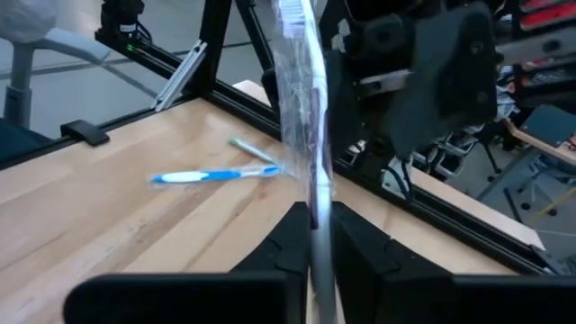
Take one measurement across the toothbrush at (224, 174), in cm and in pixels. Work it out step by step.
True size ~ 19.9 cm
Opposite edges: (151, 180), (279, 170)
Size in pixels = sqrt((279 - 151)**2 + (180 - 170)**2) = 128 px
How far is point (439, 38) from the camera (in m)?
0.133
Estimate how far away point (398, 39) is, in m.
0.165
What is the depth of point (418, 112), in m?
0.127
